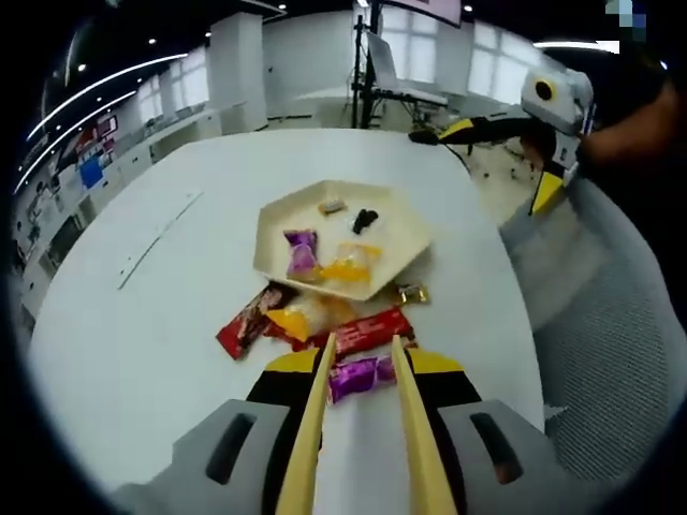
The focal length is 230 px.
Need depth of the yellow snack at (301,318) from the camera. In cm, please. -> Approx. 17.0 cm
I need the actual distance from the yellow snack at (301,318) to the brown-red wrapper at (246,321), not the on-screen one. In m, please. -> Approx. 0.065 m
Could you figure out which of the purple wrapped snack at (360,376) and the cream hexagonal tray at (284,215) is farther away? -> The cream hexagonal tray
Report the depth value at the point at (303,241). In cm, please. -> Approx. 24.8 cm
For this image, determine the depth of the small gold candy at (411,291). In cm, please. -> Approx. 22.5 cm
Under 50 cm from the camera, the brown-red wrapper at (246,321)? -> Yep
